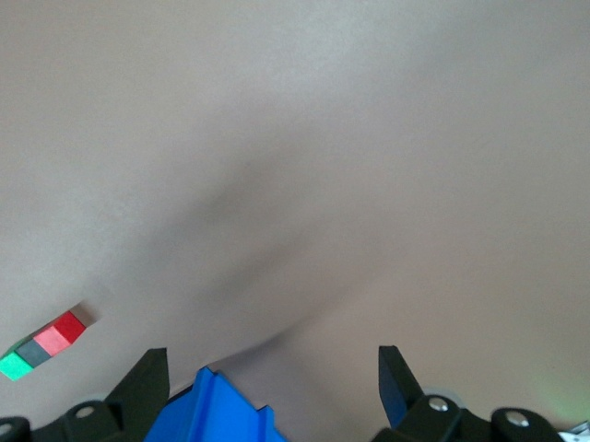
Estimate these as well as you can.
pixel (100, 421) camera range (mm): 99
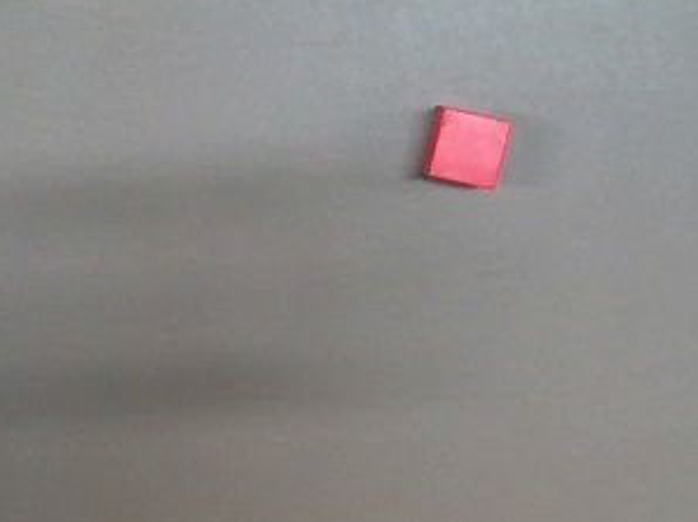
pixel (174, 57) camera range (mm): 489
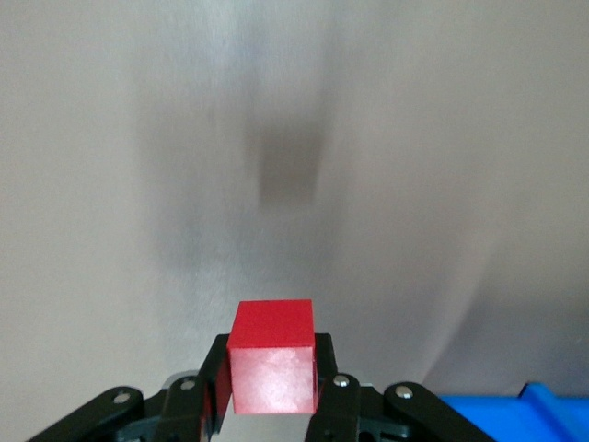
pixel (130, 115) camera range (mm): 202
